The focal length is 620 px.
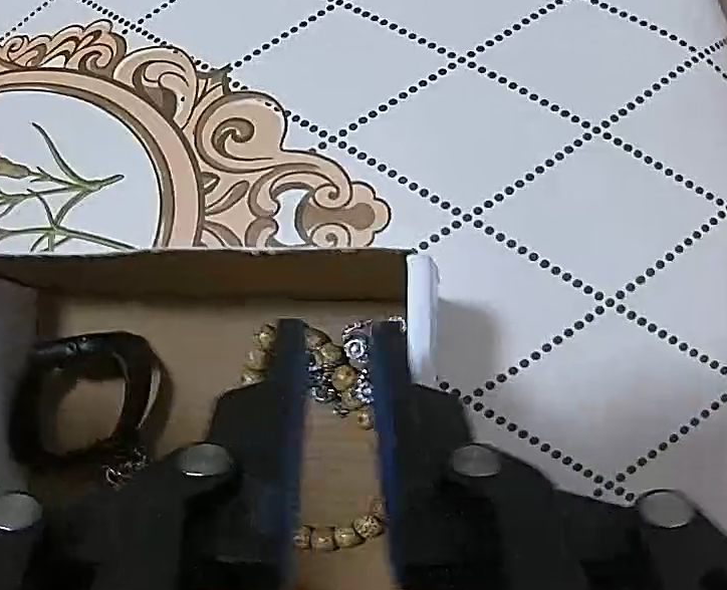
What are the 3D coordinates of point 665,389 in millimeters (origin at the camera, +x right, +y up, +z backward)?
(108, -38, -205)

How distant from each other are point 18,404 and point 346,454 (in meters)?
0.136

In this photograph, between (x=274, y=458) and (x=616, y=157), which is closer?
(x=274, y=458)

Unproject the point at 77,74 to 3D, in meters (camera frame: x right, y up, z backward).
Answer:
(-0.141, 0.104, -0.268)

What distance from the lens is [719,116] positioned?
8.43 inches

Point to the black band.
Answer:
(86, 394)

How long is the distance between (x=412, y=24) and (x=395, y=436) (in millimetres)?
200

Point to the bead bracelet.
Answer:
(332, 374)

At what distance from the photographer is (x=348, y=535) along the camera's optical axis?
8.20 inches

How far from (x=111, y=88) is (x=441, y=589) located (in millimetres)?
263

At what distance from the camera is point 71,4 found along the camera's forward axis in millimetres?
278

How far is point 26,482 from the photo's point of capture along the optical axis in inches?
9.22

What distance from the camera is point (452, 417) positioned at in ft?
0.331

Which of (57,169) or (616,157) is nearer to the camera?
(616,157)

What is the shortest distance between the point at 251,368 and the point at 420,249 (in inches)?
3.01

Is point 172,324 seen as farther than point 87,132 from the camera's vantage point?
No

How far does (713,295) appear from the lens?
206 millimetres

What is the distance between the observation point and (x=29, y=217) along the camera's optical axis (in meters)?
0.260

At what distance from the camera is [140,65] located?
0.262 meters
